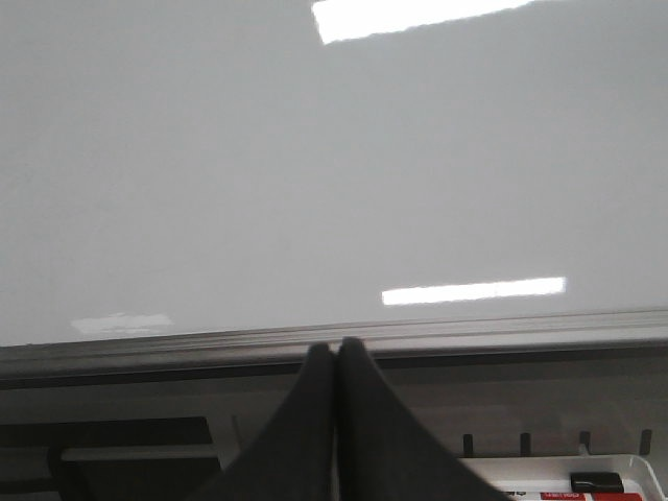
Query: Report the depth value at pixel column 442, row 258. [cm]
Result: Maybe 30.5 centimeters.
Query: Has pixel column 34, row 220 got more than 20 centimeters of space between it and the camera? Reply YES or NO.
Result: YES
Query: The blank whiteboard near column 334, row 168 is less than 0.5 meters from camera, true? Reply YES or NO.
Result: YES
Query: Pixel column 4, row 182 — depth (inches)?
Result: Looks like 14.5 inches.
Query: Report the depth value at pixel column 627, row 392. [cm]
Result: Depth: 32.2 centimeters.
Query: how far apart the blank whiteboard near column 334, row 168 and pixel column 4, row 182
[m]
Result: 0.240 meters
